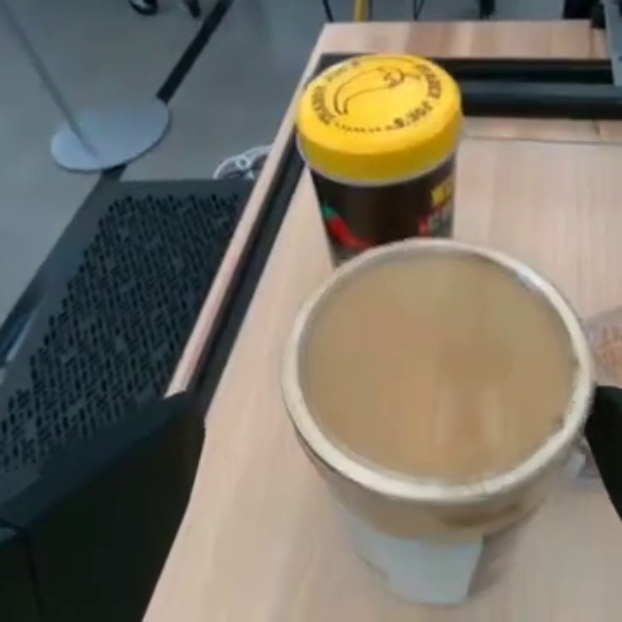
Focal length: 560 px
camera-to-tan-lidded jar at (439, 368) distance = 11.2 cm
the tan-lidded jar at (439, 368) vertical alignment error from the tool axis, hand camera = 0.7 cm up
lateral correction for the tan-lidded jar at (439, 368) = 0.7 cm right
